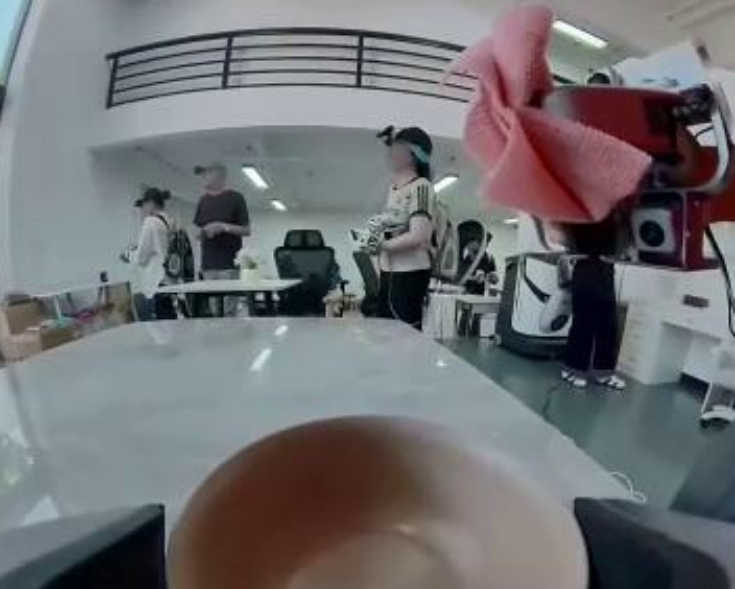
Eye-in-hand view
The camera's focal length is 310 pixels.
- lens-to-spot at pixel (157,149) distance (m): 3.4
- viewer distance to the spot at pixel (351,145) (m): 3.6
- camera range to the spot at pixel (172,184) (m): 4.4
